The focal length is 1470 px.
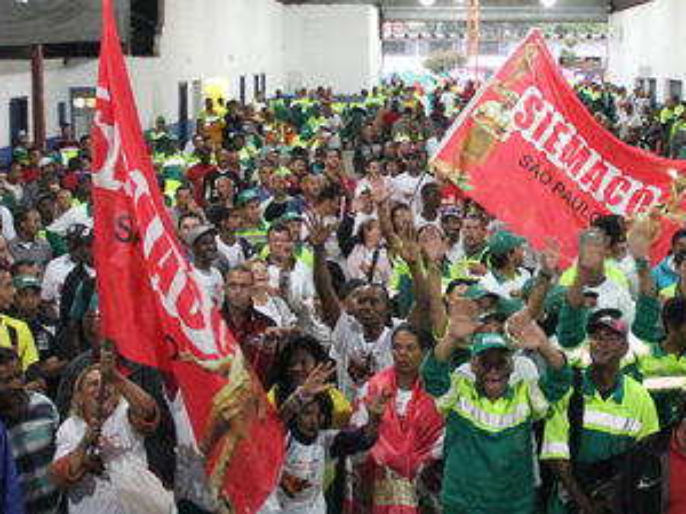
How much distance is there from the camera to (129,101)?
5515 millimetres

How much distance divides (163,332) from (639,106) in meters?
32.2

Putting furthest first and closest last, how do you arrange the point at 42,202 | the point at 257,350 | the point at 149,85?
the point at 149,85
the point at 42,202
the point at 257,350

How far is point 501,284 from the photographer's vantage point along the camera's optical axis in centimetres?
934

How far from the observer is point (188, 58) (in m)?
34.5

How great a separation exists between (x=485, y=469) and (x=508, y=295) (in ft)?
8.56

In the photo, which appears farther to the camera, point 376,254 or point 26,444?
point 376,254

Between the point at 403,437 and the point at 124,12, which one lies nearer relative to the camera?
the point at 403,437

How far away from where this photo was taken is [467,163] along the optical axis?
31.8 feet

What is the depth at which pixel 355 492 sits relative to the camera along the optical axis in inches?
282

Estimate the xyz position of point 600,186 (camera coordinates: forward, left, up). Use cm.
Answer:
(1003, -177, 49)

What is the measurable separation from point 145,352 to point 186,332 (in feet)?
0.59

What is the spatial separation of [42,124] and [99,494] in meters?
14.8

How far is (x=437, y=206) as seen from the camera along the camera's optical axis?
12.9 meters

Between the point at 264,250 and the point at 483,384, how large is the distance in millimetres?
5127

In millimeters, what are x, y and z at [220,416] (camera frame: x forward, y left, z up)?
(5871, 481, -633)

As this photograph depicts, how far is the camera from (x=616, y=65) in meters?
56.9

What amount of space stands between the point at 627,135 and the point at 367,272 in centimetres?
1581

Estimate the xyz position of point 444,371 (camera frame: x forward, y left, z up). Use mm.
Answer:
(6430, -445, -501)

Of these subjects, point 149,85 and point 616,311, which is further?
point 149,85

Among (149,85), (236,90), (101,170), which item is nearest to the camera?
(101,170)

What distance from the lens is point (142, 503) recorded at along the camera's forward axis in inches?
256

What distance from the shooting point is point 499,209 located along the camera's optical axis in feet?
31.7
